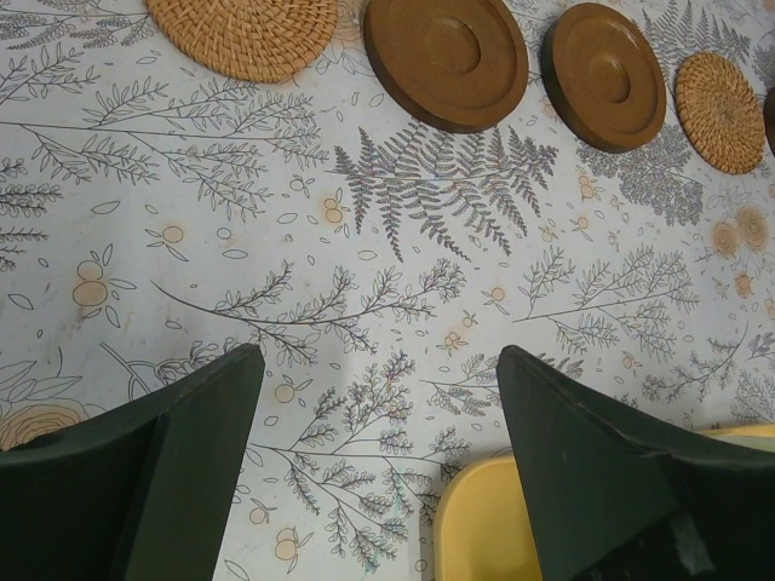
Q: Horizontally, relative to the tan coaster @ x=259, y=41, is the brown coaster @ x=448, y=57 left or right in the picture?
A. left
B. right
A: B
Q: Is the gripper's fingertip position short of the tan coaster @ x=259, y=41 after moving 30 centimetres forward?
A. No
B. Yes
A: A
